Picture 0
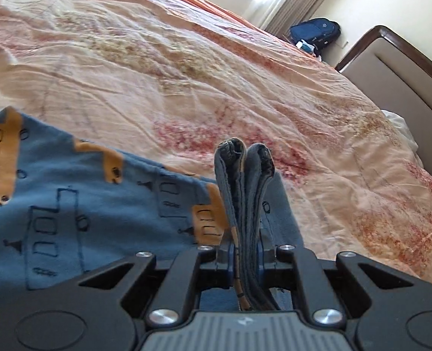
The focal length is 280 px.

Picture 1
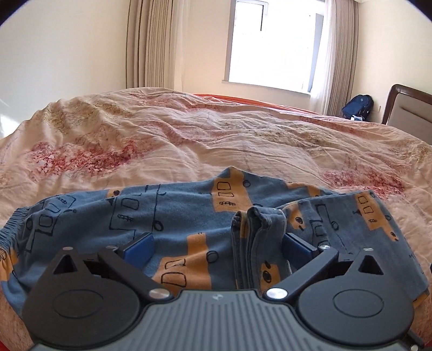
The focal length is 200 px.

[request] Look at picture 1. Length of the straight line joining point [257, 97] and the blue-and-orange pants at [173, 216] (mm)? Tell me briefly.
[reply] The distance is about 2711 mm.
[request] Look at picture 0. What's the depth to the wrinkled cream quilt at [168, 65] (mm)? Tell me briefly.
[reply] The camera is 398 mm from the wrinkled cream quilt at [168, 65].
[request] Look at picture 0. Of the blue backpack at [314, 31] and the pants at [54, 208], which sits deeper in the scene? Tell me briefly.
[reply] Farther: the blue backpack
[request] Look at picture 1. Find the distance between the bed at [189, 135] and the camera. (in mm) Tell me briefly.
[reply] The depth is 373 mm.
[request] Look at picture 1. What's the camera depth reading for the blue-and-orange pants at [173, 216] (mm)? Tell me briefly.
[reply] 175 mm, roughly.
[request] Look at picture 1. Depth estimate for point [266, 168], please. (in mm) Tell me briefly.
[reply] Approximately 280 mm.
